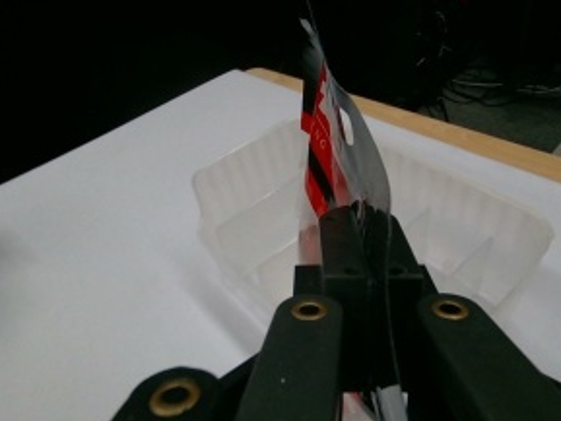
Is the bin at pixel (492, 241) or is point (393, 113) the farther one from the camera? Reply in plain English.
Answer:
Point (393, 113) is farther.
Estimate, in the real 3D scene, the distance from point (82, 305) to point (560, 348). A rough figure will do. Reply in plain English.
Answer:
Around 15 in.
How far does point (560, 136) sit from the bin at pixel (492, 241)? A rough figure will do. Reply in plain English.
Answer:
Somewhere around 60 in.
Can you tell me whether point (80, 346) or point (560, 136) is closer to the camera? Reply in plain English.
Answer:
Point (80, 346) is the nearer one.
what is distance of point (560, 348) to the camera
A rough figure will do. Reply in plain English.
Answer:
11 in from the camera.
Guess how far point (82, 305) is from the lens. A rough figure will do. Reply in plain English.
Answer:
About 15 in.
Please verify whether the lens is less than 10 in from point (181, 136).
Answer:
No
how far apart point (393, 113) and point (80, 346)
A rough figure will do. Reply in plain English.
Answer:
Looks like 17 in.
